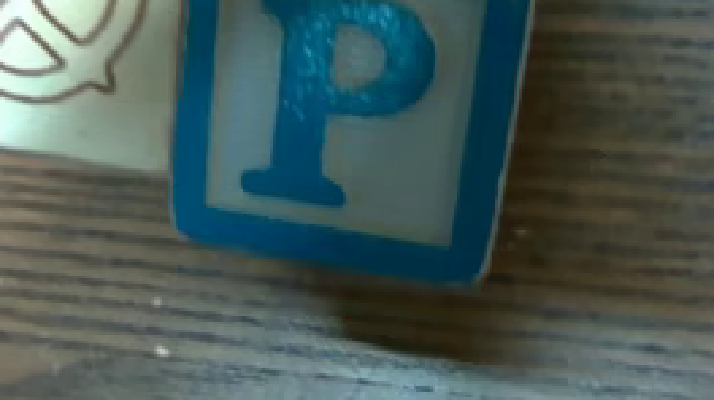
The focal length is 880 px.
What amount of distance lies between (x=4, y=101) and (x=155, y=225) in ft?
0.123

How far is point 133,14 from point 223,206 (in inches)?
0.74

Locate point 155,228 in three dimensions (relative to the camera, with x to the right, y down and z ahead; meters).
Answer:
(-0.027, 0.004, 0.115)

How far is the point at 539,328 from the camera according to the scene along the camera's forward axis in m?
0.111

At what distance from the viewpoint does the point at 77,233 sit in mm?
117

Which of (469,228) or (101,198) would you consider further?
(101,198)

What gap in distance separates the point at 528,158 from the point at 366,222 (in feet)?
0.116

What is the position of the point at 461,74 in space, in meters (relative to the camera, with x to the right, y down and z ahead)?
(0.008, -0.010, 0.073)

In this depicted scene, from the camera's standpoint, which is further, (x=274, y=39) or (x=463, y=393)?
(x=463, y=393)

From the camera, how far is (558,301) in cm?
11.0

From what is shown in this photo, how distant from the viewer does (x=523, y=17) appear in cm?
7.1

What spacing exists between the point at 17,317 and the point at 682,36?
94mm

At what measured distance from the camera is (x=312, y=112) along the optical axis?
7.5 cm

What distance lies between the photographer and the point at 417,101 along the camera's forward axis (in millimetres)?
74

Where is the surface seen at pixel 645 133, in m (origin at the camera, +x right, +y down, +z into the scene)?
(0.033, -0.008, 0.103)

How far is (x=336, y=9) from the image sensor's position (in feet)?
0.239

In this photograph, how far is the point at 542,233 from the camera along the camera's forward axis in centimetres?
10.8

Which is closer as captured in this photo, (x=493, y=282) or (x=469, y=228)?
(x=469, y=228)

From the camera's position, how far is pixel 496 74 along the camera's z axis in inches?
2.85

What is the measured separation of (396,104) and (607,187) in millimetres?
41
